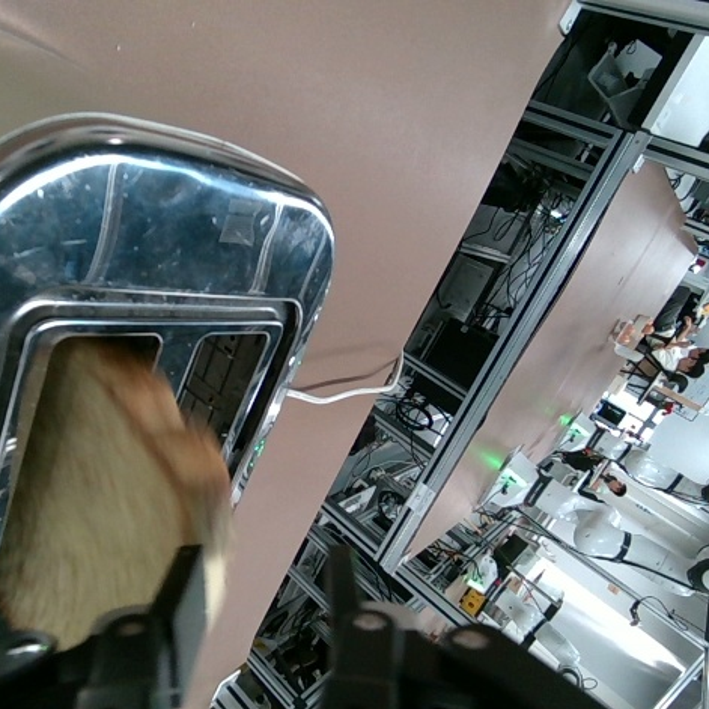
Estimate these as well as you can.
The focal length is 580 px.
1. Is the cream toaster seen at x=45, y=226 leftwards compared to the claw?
yes
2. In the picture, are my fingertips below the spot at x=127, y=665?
no
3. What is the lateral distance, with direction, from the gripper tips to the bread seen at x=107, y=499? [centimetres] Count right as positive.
-4.5
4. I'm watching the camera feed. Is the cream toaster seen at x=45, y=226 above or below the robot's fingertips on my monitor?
above
